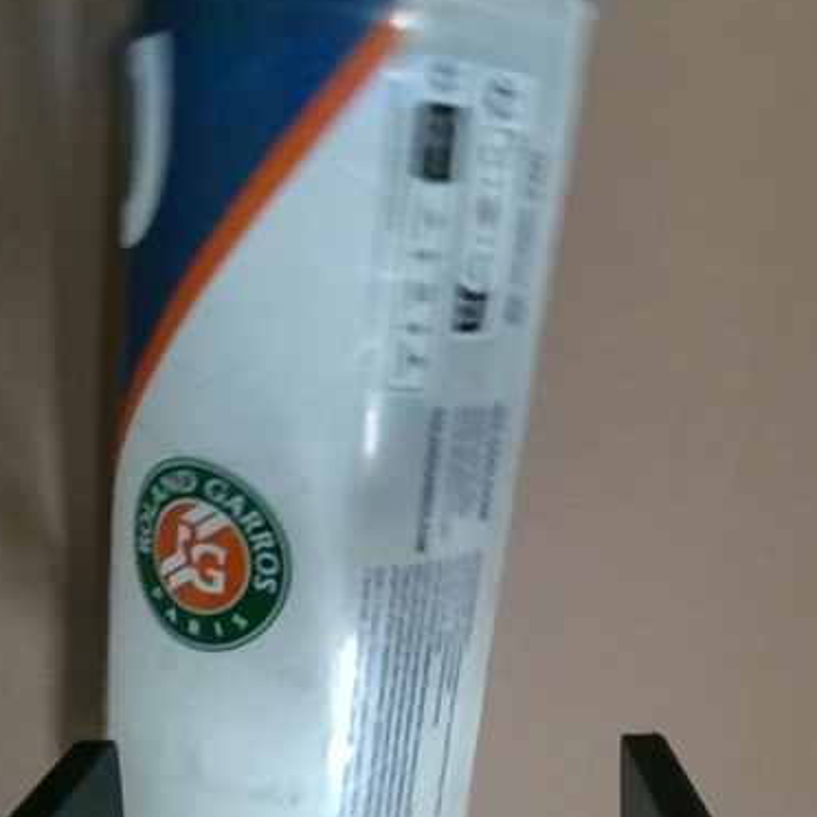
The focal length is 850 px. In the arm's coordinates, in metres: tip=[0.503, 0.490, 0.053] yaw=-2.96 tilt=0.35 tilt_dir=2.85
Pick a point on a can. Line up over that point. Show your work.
Can: at (359, 84)
Where the gripper would land: (372, 754)
Offset right in the picture ~ 0.002 m
Offset up in the picture ~ 0.120 m
Picture right, in the arm's axes = (cos(yaw), sin(yaw)) = (cos(-2.96), sin(-2.96)) = (-0.984, -0.181)
Picture up, in the arm's axes = (-sin(yaw), cos(yaw)) = (0.181, -0.984)
Move = offset right * picture right + offset up * picture up = 0.002 * (-0.984, -0.181) + 0.120 * (0.181, -0.984) = (0.020, -0.118) m
Goal = tip + move = (0.503, 0.490) + (0.020, -0.118) = (0.523, 0.372) m
Distance to move = sqrt(0.020**2 + (-0.118)**2) = 0.120 m
Lined up to begin with (within 0.02 m)? 0.120 >= 0.02, so no
